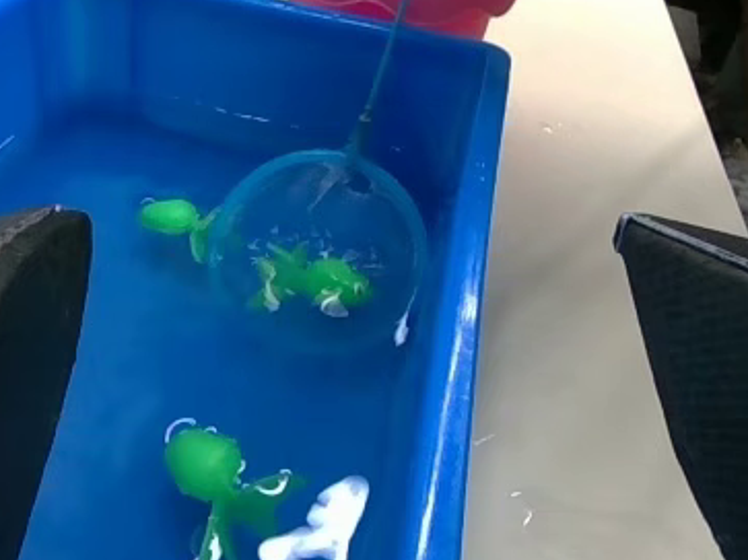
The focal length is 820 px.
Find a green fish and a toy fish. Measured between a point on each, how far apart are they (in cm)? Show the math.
Green fish: at (178, 217), depth: about 29.9 cm
Toy fish: at (328, 281), depth: about 27.4 cm
Offset across the image: about 5.9 cm
Depth offset = 29.9 - 27.4 = 2.5 cm
Straight-line distance = sqrt(offset across the image^2 + depth offset^2) = sqrt(5.9^2 + 2.5^2) = 6.4 cm
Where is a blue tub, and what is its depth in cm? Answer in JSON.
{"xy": [99, 89], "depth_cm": 34.7}
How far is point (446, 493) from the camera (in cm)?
15.9
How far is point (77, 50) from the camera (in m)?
0.338
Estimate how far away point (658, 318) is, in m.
0.091
